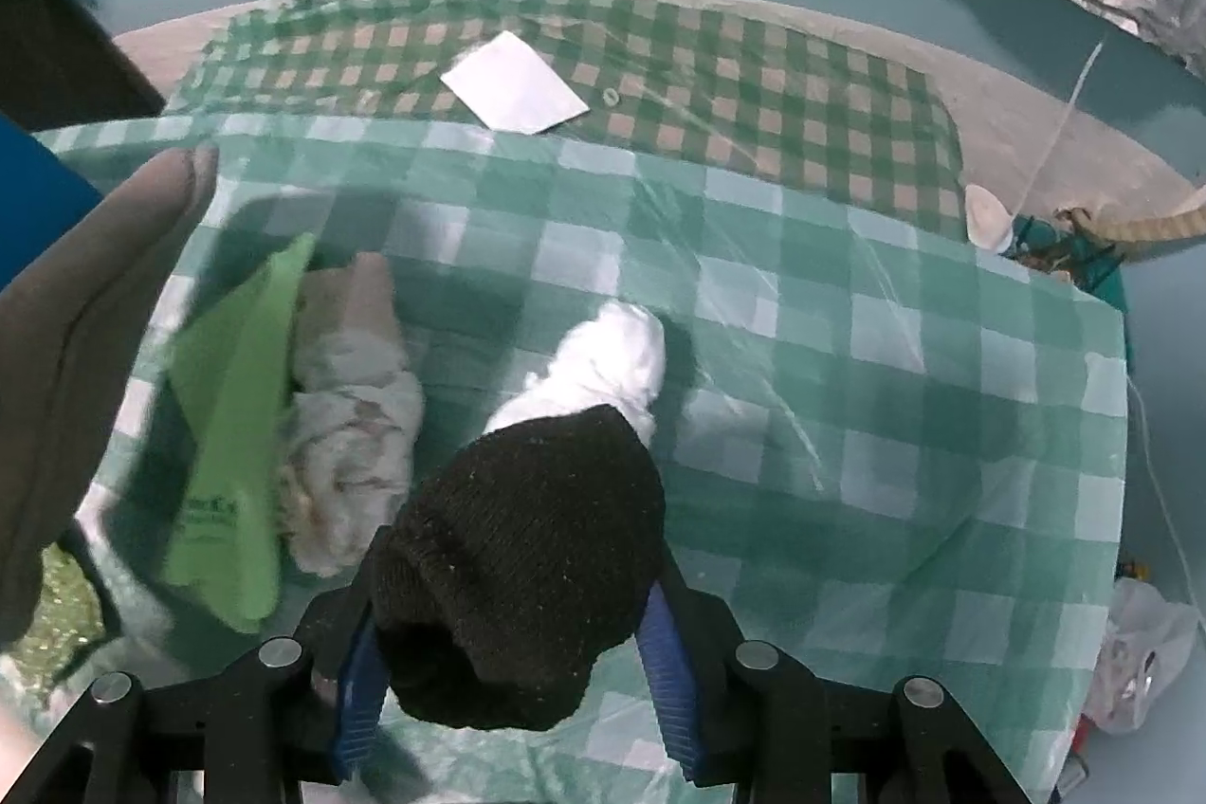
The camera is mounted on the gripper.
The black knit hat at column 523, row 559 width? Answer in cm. approximately 4.7 centimeters
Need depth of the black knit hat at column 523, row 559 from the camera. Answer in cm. approximately 9.0 centimeters
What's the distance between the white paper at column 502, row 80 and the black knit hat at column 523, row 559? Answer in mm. approximately 708 millimeters
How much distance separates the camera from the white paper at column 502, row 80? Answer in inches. approximately 25.9 inches
